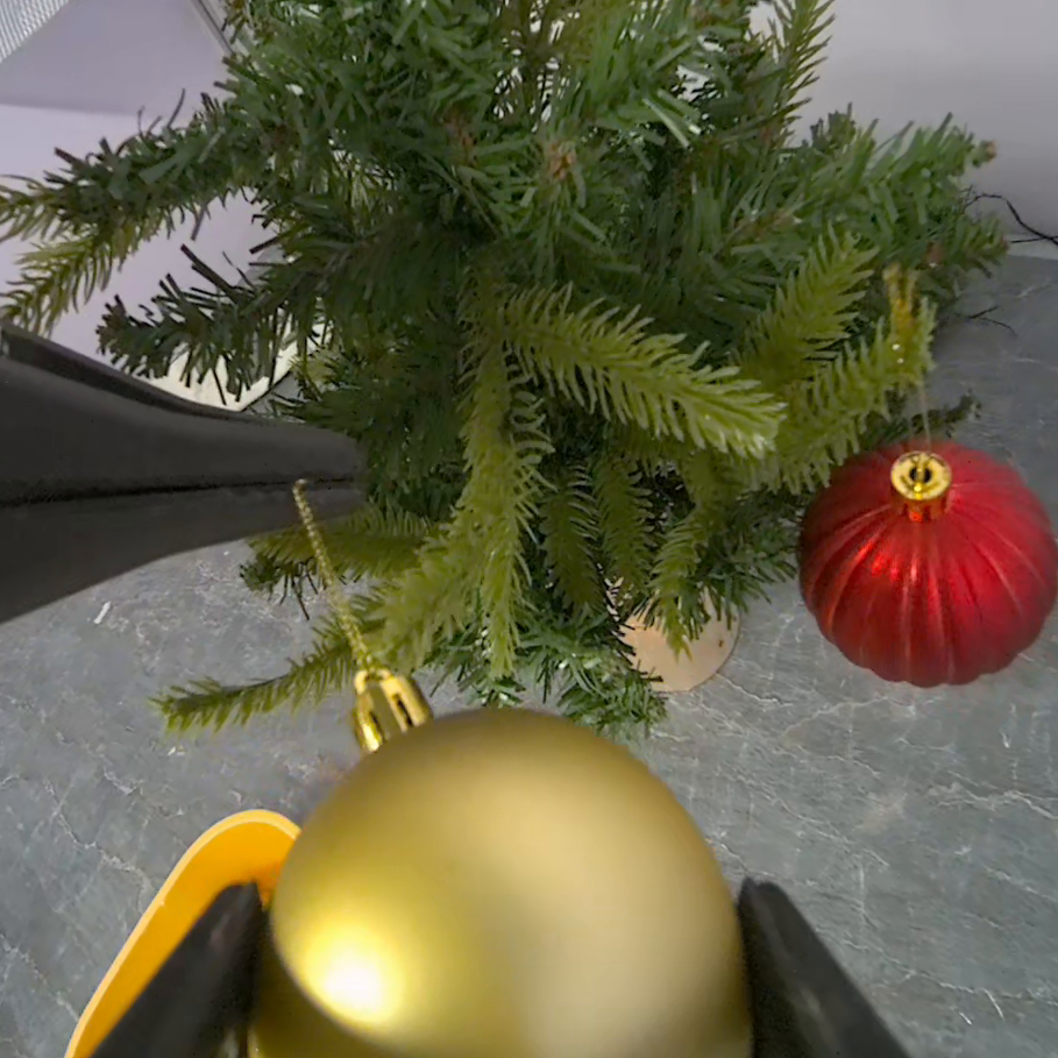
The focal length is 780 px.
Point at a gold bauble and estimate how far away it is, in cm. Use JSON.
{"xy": [499, 1038], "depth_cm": 7.0}
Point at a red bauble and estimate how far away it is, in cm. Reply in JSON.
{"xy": [927, 538], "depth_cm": 16.8}
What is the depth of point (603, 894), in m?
0.07
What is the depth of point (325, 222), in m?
0.21
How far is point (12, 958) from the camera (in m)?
0.50
